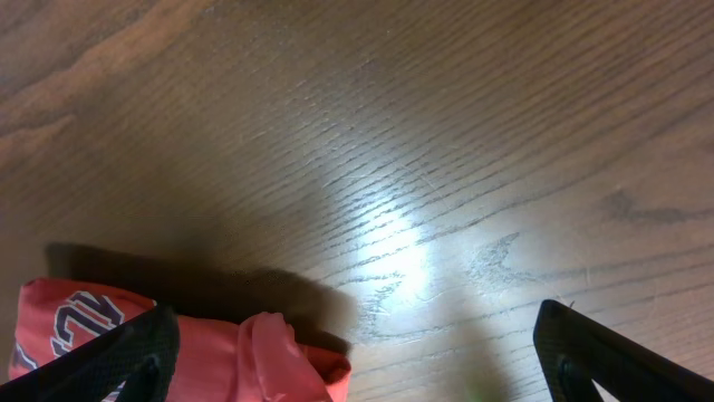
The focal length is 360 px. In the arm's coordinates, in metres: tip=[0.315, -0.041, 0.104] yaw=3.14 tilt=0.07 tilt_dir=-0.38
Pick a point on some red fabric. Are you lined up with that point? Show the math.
Red fabric: pixel (243, 363)
Where the gripper would land: (368, 179)
Offset right in the picture ≈ -0.071 m
Offset up in the picture ≈ -0.102 m
Picture right, in the arm's axes = (cos(yaw), sin(yaw)) = (cos(3.14), sin(3.14)) = (-1.000, 0.002)
Picture up, in the arm's axes = (-sin(yaw), cos(yaw)) = (-0.002, -1.000)
Move = offset right × picture right + offset up × picture up = -0.071 × (-1.000, 0.002) + (-0.102) × (-0.002, -1.000) = (0.071, 0.102) m
Goal = tip + move = (0.315, -0.041) + (0.071, 0.102) = (0.386, 0.061) m
Length of the move = √(0.071² + 0.102²) = 0.124 m
Lined up (within 0.02 m)? 0.124 ≥ 0.02, so no
